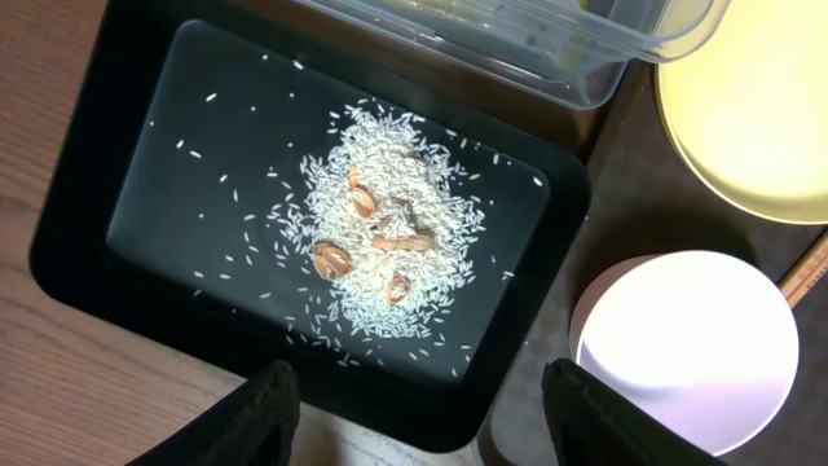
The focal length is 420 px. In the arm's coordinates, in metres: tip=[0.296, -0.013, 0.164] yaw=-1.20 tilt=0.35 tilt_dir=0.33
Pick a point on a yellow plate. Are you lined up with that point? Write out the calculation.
Yellow plate: at (743, 92)
Going straight down, the gripper lands at: (411, 260)
Offset right in the image ≈ 0.200 m
Offset up in the image ≈ 0.105 m
Image right, in the arm's axes = (cos(yaw), sin(yaw)) = (cos(-1.20), sin(-1.20)) = (0.362, -0.932)
Image up, in the arm's axes = (-sin(yaw), cos(yaw)) = (0.932, 0.362)
Move = offset right × image right + offset up × image up = 0.200 × (0.362, -0.932) + 0.105 × (0.932, 0.362) = (0.170, -0.148) m
New position = tip + move = (0.296, -0.013) + (0.170, -0.148) = (0.466, -0.161) m
Distance to move = √(0.170² + (-0.148)²) = 0.225 m
Lined up (within 0.02 m)? 0.225 ≥ 0.02, so no
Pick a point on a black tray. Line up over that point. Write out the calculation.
Black tray: at (110, 276)
Going straight down, the gripper lands at: (411, 260)
Offset right in the image ≈ -0.194 m
Offset up in the image ≈ -0.015 m
Image right, in the arm's axes = (cos(yaw), sin(yaw)) = (cos(-1.20), sin(-1.20)) = (0.362, -0.932)
Image up, in the arm's axes = (-sin(yaw), cos(yaw)) = (0.932, 0.362)
Move = offset right × image right + offset up × image up = -0.194 × (0.362, -0.932) + (-0.015) × (0.932, 0.362) = (-0.084, 0.175) m
New position = tip + move = (0.296, -0.013) + (-0.084, 0.175) = (0.212, 0.162) m
Distance to move = √((-0.084)² + 0.175²) = 0.194 m
Lined up to begin with (within 0.02 m)? 0.194 ≥ 0.02, so no
